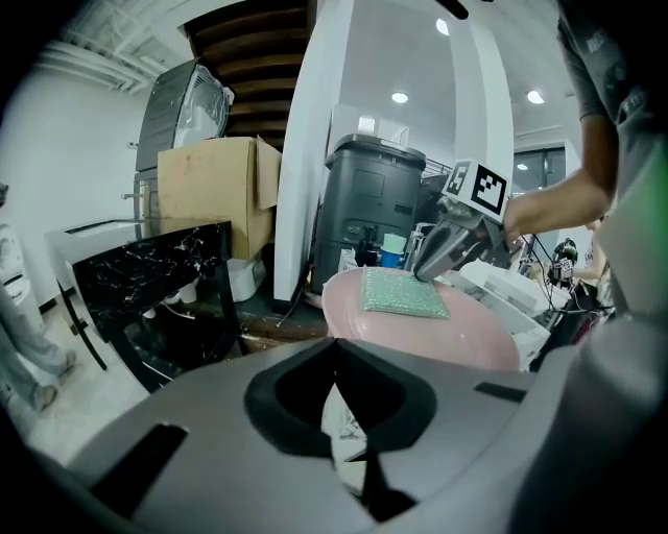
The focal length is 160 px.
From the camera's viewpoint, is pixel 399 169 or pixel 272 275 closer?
pixel 399 169

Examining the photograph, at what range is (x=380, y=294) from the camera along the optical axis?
20.4cm

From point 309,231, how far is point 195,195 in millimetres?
894

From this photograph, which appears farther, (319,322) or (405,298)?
(319,322)

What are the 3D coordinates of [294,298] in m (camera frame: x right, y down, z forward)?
(-0.242, 0.219, 0.964)

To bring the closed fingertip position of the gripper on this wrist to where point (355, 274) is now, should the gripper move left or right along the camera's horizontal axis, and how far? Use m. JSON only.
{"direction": "right", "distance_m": 0.025}

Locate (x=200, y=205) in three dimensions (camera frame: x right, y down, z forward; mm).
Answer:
(-527, -232, 499)

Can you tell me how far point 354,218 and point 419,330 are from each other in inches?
28.28

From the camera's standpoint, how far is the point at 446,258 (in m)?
0.195

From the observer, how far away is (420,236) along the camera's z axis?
1.506 ft

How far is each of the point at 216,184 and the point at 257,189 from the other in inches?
6.26

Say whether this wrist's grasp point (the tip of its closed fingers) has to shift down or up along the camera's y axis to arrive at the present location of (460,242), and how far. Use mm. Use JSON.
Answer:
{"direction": "up", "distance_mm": 82}

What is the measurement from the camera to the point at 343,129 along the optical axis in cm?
150.5

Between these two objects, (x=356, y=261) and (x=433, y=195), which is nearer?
(x=356, y=261)

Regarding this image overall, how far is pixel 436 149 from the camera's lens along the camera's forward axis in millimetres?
3284

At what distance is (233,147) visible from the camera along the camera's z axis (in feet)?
1.390

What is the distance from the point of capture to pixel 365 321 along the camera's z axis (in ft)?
0.565

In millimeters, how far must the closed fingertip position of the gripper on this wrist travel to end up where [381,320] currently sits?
81

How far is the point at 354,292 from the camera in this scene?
209mm

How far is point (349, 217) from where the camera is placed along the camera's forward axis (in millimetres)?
813

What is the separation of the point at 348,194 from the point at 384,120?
437.7cm

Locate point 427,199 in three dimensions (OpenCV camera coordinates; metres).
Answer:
(0.698, -0.479, 1.026)

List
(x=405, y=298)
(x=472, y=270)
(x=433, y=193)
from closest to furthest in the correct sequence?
(x=405, y=298)
(x=472, y=270)
(x=433, y=193)

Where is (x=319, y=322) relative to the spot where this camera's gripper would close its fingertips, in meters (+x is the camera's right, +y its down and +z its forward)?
(-0.086, 0.288, 0.770)

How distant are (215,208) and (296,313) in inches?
28.00

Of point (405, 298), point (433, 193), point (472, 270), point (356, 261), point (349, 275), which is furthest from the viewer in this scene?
point (433, 193)

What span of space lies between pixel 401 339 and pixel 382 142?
0.840 meters
